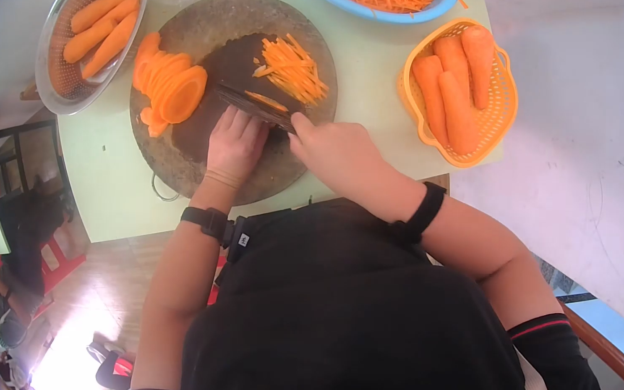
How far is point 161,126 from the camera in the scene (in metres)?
0.342

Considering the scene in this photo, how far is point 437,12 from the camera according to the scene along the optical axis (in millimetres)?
280

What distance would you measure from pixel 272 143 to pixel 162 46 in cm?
25.0

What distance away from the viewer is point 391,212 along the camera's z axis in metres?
0.264

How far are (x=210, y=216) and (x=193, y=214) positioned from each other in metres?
0.031

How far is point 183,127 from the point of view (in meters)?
0.361

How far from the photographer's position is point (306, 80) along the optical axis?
1.138ft

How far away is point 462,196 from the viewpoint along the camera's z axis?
112.4cm

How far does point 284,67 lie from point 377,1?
0.178 metres

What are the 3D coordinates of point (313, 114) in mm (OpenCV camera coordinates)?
(0, -120, 375)

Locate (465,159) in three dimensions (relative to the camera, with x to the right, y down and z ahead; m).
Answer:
(0.265, -0.057, 0.388)

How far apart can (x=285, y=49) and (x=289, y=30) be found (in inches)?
1.35

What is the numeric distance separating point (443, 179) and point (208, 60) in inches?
50.85

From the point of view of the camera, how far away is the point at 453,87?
1.130 feet

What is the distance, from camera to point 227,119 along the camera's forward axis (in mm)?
314

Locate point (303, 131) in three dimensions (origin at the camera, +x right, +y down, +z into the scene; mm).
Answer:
(-10, -70, 281)

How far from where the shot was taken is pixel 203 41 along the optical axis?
319 millimetres

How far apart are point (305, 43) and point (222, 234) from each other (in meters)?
0.300
